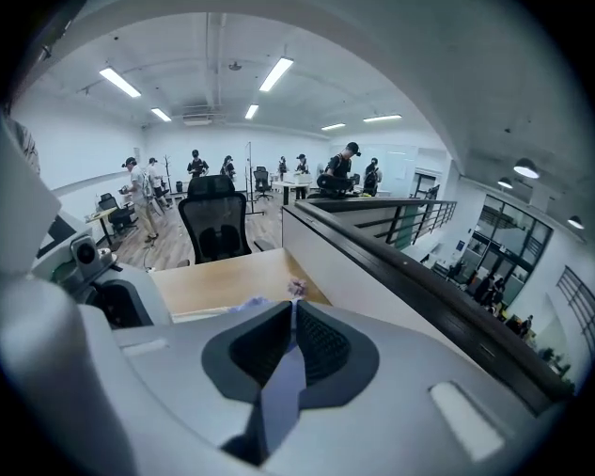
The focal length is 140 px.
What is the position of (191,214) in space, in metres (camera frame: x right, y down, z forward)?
(-0.796, -0.167, 0.912)

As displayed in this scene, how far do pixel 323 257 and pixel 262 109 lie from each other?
607.2 centimetres

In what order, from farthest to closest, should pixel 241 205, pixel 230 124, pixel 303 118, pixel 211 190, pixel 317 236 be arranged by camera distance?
1. pixel 303 118
2. pixel 230 124
3. pixel 241 205
4. pixel 211 190
5. pixel 317 236

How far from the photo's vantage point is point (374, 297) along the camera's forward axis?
0.330 metres

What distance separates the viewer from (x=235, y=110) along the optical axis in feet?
12.643

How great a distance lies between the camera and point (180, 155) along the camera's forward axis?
149.29 inches

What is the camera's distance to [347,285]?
1.379ft

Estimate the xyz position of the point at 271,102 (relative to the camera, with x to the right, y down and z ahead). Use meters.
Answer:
(-0.882, -4.550, 3.593)

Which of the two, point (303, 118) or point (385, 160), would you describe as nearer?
point (385, 160)

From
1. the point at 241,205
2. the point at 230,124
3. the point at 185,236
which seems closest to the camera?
the point at 241,205

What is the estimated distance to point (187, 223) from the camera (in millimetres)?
905

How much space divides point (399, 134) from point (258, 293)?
5479 millimetres

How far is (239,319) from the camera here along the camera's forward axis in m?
0.079

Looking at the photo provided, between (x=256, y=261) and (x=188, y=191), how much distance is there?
764 mm

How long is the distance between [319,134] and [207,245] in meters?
6.610

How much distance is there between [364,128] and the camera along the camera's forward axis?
13.464ft

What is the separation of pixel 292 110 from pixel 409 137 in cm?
412.4

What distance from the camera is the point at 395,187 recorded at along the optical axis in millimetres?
3873

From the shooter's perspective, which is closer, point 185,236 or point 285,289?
point 285,289

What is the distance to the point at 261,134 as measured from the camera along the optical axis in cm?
471.5

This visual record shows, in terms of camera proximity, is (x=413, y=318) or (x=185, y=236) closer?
(x=413, y=318)

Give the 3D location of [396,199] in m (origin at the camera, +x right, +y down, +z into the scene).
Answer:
(1.044, -0.395, 1.300)

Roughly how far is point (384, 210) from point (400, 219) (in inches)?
20.43
